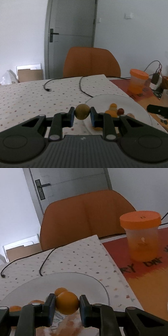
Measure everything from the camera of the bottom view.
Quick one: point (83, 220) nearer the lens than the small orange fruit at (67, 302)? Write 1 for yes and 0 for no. 0
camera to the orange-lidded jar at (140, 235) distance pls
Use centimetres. 32.9 cm
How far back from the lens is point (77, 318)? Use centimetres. 21.1 cm
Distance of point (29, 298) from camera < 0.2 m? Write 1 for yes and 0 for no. 0
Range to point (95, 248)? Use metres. 0.484 m
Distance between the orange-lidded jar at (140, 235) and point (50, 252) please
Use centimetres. 31.6 cm
